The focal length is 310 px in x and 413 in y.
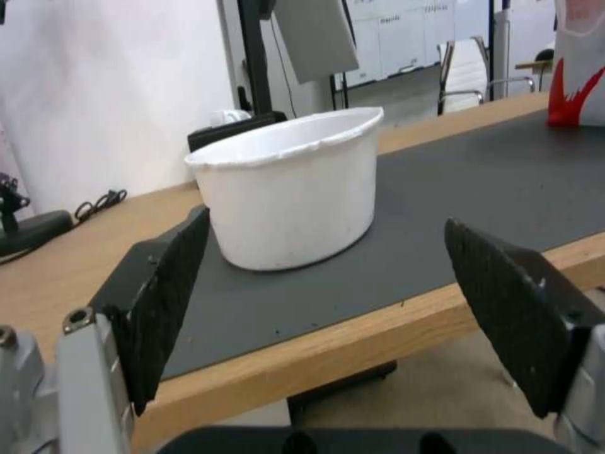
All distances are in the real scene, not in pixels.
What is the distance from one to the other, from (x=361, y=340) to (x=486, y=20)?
3.63m

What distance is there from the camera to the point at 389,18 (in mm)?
2784

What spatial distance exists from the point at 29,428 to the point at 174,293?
4.1cm

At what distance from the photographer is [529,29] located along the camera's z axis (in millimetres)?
2887

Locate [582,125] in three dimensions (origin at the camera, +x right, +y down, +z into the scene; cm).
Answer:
(46.9, -12.8, 50.7)

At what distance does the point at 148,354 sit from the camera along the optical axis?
0.09 meters

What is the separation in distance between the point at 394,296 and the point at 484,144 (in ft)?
1.34

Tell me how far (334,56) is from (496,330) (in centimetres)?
191.7

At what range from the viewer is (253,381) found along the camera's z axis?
0.724 feet

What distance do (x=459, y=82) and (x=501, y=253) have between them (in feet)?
9.07

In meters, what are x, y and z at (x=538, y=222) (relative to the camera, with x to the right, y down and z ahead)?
(0.228, -0.004, 0.292)

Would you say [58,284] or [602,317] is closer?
[602,317]

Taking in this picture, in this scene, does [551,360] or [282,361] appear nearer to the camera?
[551,360]

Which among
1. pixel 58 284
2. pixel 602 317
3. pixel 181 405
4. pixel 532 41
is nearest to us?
pixel 602 317

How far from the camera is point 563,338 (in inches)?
2.85

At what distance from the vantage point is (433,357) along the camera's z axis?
4.204ft

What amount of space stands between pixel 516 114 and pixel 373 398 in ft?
2.87

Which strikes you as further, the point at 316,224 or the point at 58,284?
the point at 58,284

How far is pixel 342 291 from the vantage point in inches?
10.54

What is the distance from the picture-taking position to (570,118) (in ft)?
1.68

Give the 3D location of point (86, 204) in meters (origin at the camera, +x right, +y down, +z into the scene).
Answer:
(-0.522, -0.042, 0.734)

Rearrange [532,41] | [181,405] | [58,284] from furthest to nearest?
[532,41] → [58,284] → [181,405]

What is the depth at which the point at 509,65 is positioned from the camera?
9.926 feet
